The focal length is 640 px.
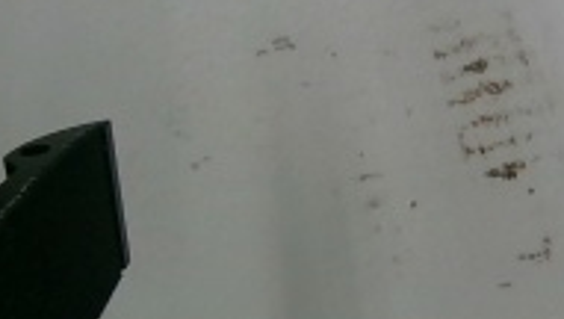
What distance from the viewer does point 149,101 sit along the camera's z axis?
259 millimetres

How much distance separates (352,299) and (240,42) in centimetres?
11.1

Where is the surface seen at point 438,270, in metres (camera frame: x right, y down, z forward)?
(0.059, 0.041, 0.238)

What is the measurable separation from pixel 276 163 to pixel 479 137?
0.082 m

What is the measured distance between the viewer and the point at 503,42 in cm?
26.2

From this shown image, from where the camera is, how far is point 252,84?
0.260 metres

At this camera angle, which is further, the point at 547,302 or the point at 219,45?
the point at 219,45

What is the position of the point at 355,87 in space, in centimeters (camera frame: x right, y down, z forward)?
(3.0, -2.9, 25.8)

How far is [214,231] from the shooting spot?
24.5 cm

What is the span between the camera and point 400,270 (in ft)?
0.783

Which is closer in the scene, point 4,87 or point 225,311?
point 225,311

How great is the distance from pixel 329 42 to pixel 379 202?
0.070m

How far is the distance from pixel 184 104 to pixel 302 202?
0.061 meters

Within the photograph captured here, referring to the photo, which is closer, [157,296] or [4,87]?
[157,296]

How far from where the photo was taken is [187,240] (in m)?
0.244

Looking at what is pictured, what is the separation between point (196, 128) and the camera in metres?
0.256

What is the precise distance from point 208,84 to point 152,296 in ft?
0.272

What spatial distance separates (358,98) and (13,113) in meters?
0.134

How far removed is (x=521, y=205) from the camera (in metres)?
0.243

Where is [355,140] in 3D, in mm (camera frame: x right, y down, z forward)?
(30, -8, 253)

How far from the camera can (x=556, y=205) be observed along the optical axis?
0.243m
